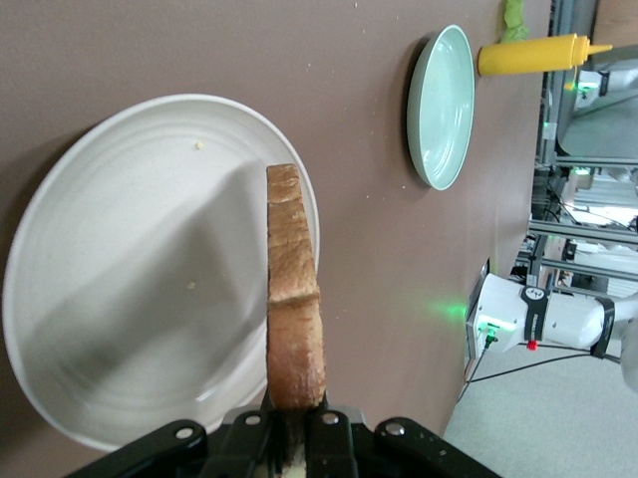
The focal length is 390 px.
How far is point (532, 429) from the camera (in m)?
0.913
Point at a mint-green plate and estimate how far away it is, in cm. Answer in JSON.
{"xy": [444, 105], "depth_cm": 52.6}
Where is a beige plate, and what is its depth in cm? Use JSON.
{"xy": [121, 300], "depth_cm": 20.0}
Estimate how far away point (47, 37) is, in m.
0.166
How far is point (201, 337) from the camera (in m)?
0.245
